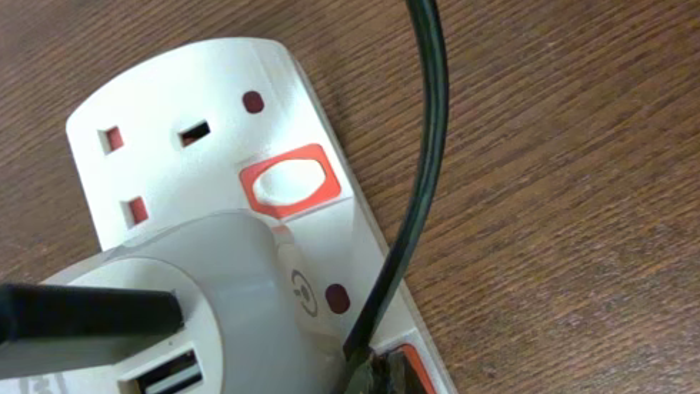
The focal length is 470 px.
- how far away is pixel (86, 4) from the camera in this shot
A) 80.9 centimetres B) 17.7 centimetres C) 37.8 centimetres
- B) 17.7 centimetres
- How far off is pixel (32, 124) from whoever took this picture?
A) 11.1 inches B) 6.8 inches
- B) 6.8 inches
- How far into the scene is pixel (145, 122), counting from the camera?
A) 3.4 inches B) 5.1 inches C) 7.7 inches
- B) 5.1 inches
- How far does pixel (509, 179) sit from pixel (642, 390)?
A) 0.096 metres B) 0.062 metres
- B) 0.062 metres
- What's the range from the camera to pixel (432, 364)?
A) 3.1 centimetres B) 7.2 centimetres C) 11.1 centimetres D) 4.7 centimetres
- C) 11.1 centimetres
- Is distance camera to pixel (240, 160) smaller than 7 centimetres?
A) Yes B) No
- B) No
